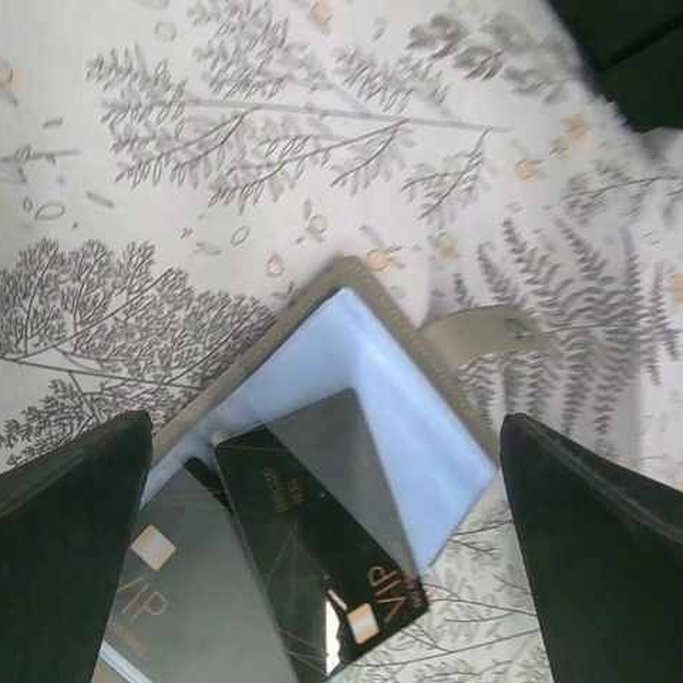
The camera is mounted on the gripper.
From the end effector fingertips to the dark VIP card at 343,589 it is 80 mm.
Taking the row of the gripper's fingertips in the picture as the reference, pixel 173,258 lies above it.
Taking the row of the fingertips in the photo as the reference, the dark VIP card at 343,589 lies below it.
